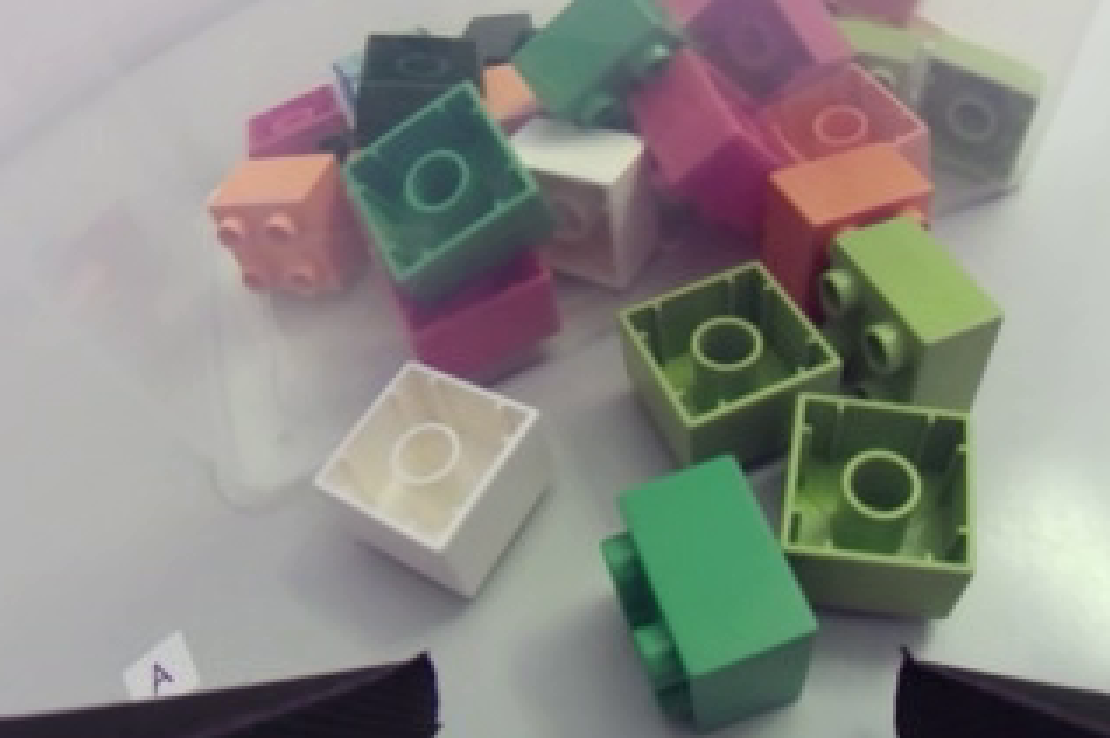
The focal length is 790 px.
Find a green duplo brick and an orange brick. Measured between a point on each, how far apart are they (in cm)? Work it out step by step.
Green duplo brick: at (723, 344), depth ≈ 15.2 cm
Orange brick: at (856, 187), depth ≈ 15.6 cm
Offset in the image plane ≈ 4.6 cm
Depth offset = 15.6 - 15.2 = 0.4 cm
Straight-line distance = √(offset in the image plane² + depth offset²) = √(4.6² + 0.4²) = 4.6 cm
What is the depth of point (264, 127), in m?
0.11
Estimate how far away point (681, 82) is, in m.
0.14
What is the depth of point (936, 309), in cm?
13.6
